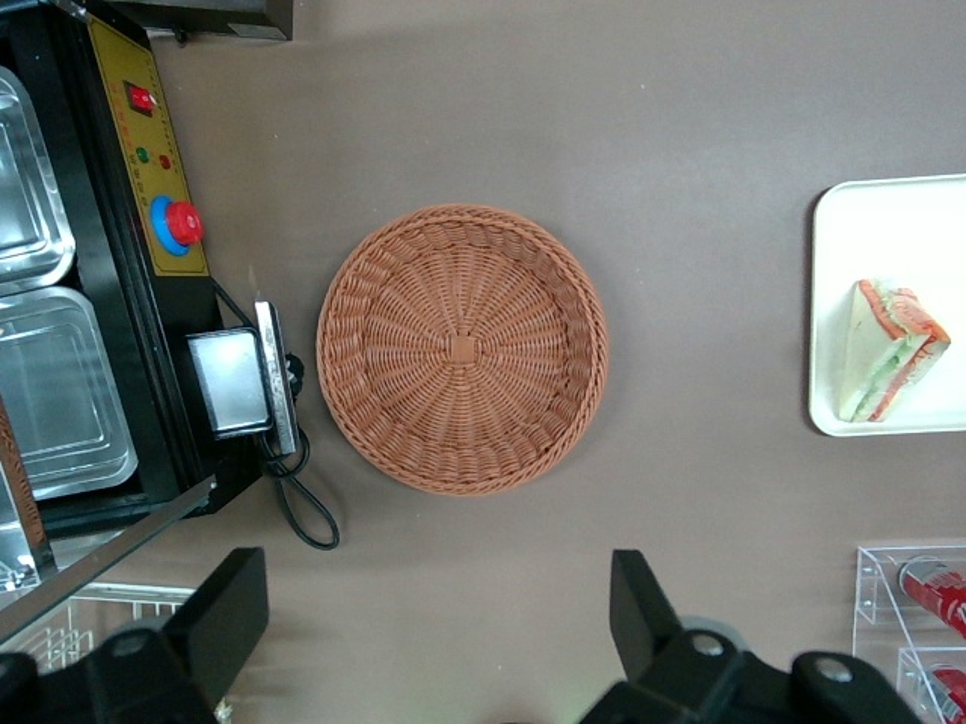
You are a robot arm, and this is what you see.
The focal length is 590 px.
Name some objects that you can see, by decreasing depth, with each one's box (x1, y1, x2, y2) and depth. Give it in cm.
- white wire basket: [0, 582, 232, 724], 70.3 cm
- clear acrylic can rack: [853, 543, 966, 724], 66.5 cm
- round wicker basket: [317, 205, 608, 495], 62.1 cm
- white rectangular tray: [809, 175, 966, 436], 59.5 cm
- clear plastic container: [0, 287, 137, 499], 55.4 cm
- clear plastic container: [0, 66, 75, 296], 52.3 cm
- wrapped sandwich: [839, 279, 951, 422], 51.9 cm
- black electric machine: [0, 0, 260, 537], 49.0 cm

